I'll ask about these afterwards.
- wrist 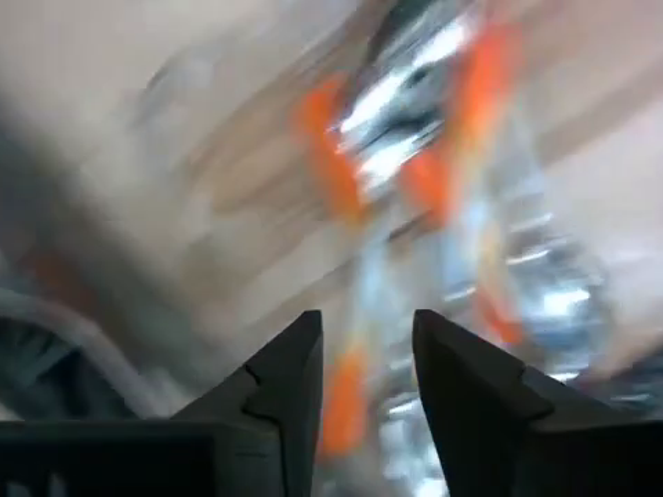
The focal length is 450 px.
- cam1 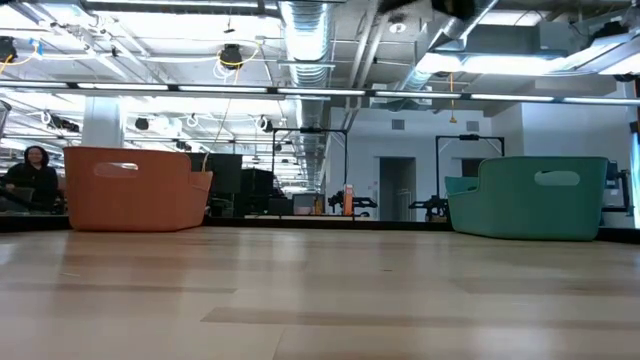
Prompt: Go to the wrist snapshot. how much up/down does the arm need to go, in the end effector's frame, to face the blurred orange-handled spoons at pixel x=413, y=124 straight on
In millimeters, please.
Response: Looks like 43 mm up.

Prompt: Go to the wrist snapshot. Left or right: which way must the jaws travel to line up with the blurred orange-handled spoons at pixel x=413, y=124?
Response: Confirmed: right.

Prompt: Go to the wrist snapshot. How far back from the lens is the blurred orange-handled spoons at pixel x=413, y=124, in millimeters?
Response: 171 mm, roughly.

